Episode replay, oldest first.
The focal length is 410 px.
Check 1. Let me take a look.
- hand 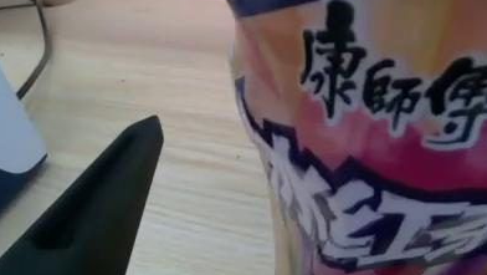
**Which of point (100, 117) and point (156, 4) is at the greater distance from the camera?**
point (156, 4)

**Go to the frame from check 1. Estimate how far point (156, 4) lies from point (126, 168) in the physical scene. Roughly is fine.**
44 centimeters

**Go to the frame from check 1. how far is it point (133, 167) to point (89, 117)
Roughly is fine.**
23 centimeters

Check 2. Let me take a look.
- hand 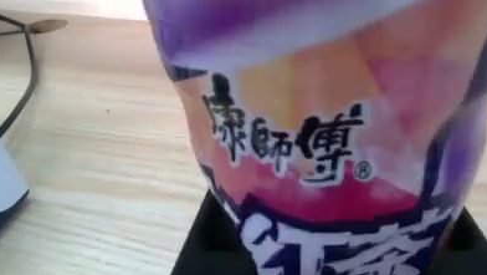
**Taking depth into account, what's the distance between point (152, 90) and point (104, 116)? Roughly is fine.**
5 centimeters

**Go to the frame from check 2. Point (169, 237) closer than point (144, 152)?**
yep

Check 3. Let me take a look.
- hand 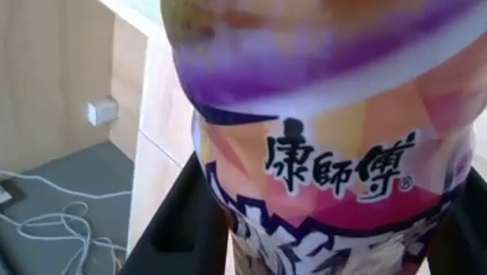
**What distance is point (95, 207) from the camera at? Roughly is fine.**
144 centimeters

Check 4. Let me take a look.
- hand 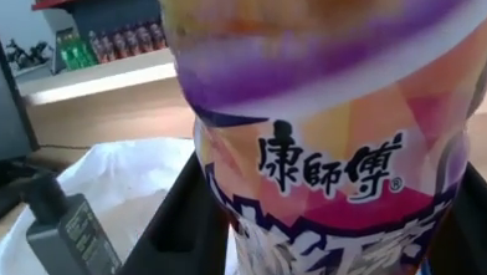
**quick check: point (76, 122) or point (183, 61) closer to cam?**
point (183, 61)

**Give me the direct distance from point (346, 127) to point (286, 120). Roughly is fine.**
1 centimeter

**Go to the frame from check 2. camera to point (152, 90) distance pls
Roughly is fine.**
39 centimeters

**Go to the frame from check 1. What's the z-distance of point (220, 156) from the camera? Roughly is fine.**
28 centimeters

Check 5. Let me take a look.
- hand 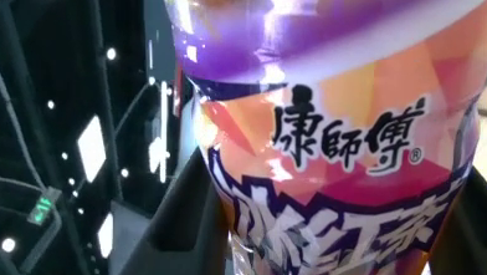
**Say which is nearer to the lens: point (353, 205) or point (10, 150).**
point (353, 205)

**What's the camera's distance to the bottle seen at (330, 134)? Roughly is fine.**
7 centimeters

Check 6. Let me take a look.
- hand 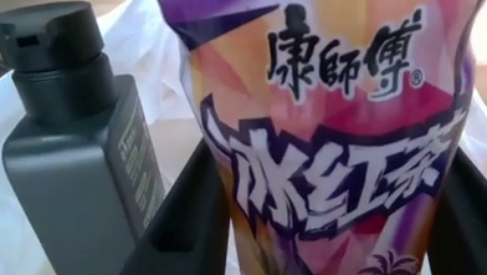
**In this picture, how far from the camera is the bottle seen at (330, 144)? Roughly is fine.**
7 centimeters

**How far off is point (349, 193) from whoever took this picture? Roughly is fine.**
8 centimeters

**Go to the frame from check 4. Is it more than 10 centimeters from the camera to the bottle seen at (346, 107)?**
nope

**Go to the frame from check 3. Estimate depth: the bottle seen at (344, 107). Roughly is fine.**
6 centimeters

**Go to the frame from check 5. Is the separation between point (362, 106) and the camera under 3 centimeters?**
nope

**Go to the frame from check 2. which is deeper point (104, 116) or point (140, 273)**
point (104, 116)

